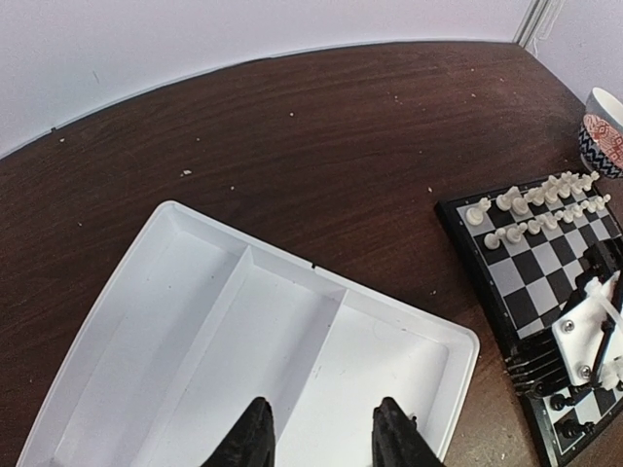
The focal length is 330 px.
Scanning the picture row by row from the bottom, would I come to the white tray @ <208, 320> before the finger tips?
nope
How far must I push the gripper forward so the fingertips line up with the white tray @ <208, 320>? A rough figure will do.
11 centimeters
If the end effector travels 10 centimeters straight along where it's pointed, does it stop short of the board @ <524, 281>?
yep
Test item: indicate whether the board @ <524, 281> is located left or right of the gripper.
right
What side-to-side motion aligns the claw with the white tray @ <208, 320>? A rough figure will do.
8 centimeters to the left
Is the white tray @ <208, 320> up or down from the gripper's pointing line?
down
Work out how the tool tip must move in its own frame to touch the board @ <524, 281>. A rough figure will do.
19 centimeters to the right, 6 centimeters down, 17 centimeters forward
